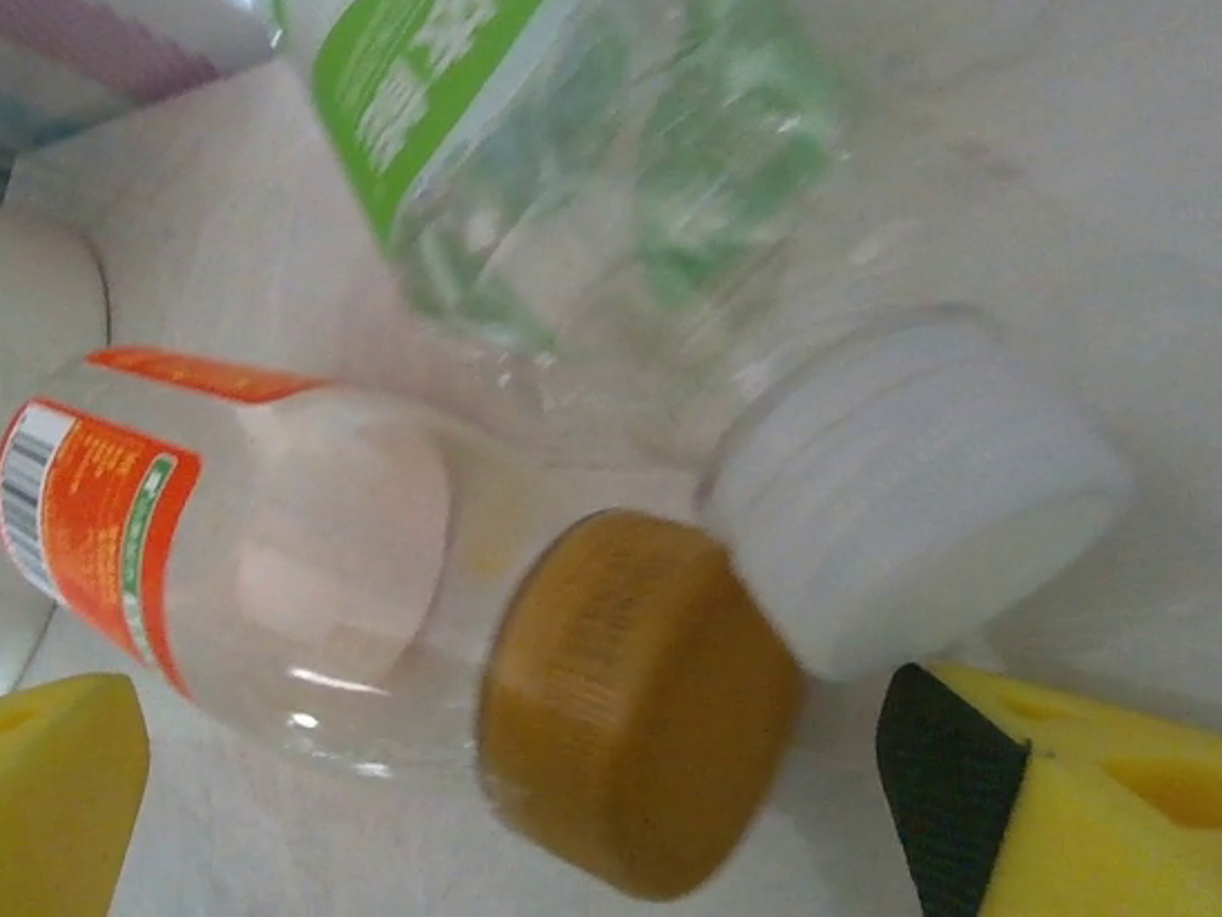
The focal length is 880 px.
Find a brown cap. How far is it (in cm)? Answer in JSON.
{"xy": [638, 681], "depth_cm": 8.3}
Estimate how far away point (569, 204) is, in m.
0.101
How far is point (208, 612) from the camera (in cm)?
11.9
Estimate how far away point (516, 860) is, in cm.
14.0
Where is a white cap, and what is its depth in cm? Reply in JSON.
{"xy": [913, 483], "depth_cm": 6.8}
